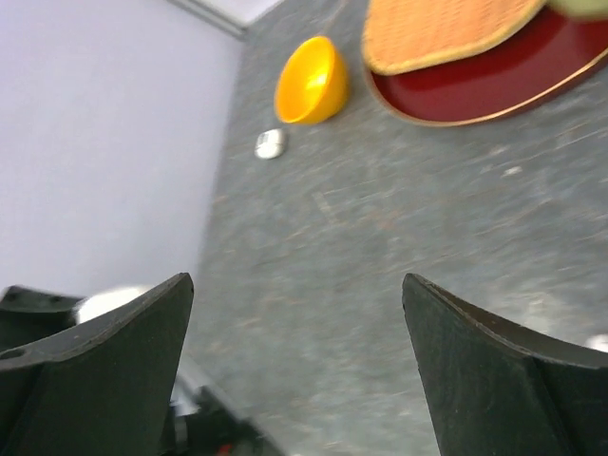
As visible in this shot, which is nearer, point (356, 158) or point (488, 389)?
point (488, 389)

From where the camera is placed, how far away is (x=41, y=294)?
0.289m

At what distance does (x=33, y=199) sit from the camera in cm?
65.6

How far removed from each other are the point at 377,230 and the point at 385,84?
164 mm

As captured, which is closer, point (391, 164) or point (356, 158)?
point (391, 164)

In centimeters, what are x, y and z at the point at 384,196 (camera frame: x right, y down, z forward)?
(9.0, -3.6, 40.9)

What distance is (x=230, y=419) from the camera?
551mm

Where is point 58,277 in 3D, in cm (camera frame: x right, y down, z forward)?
(-45.8, 9.2, 69.1)

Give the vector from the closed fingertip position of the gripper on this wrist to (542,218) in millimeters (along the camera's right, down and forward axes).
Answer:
(185, -29, 131)

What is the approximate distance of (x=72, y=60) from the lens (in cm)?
67.5

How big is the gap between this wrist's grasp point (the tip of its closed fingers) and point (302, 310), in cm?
34.5

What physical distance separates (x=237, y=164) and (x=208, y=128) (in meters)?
0.187

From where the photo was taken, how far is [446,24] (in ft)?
1.192

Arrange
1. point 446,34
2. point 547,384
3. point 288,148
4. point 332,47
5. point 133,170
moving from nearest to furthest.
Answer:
point 547,384 < point 446,34 < point 332,47 < point 288,148 < point 133,170

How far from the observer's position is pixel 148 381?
10.5 cm

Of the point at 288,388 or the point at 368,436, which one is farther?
the point at 288,388

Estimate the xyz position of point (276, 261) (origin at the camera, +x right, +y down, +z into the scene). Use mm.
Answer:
(-37, 49, 549)

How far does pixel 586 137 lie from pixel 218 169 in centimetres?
64.9

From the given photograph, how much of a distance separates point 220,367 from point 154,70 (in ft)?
1.977

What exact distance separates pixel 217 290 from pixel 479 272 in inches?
19.38

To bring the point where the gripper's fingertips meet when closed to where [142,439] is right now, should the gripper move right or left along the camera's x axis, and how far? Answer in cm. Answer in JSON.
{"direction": "left", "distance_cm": 4.2}

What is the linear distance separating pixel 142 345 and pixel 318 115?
0.412m

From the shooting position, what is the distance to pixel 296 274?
19.93 inches

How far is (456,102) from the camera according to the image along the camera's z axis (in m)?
0.351

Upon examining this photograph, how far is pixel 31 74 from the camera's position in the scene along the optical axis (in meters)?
0.640

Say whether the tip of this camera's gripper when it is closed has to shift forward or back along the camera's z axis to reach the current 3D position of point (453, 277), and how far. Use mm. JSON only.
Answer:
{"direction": "forward", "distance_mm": 180}

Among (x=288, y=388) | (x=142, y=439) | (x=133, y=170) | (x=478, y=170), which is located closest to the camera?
(x=142, y=439)
